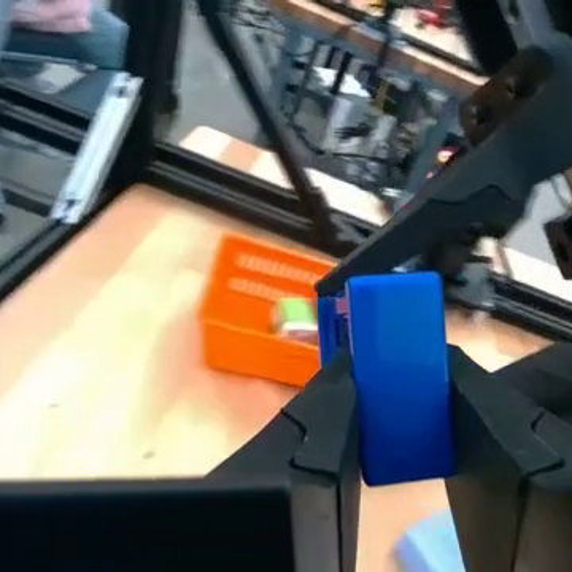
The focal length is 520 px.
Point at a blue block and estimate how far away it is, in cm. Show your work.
Pixel: (401, 374)
Endpoints: (392, 273), (409, 481)
Span in pixels = sqrt((409 - 392)^2 + (481 - 273)^2) = 209 px
True span ≈ 3.5 cm
Distance from the camera = focal length * true span / span in pixels = 520 * 3.5 / 209 = 8.7 cm
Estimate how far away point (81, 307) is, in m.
0.402
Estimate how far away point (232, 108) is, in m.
2.593
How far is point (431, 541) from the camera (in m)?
0.326
